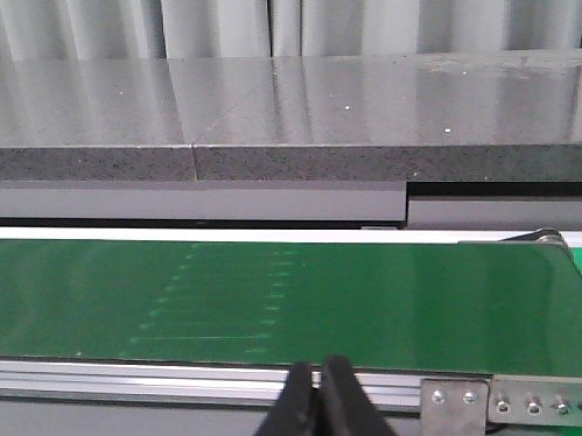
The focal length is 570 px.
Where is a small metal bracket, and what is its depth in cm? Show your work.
Position in the image: (451, 402)
Edges: (421, 430), (484, 430)
Apparent size = 484 − 421 = 63 px
True size ≈ 3.2 cm
Depth = focal length × true size ÷ apparent size = 570 × 3.2 ÷ 63 = 29.0 cm
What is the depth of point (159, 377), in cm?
32.2
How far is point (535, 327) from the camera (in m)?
0.325
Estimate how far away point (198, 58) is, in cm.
104.6
